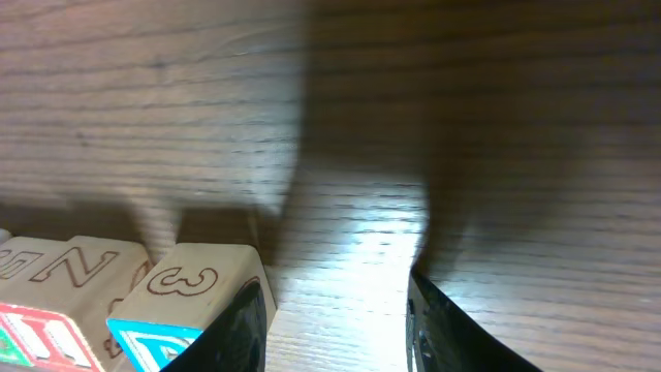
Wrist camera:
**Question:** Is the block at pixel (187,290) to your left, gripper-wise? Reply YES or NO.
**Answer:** YES

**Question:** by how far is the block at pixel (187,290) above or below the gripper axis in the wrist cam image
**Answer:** up 0.009 meters

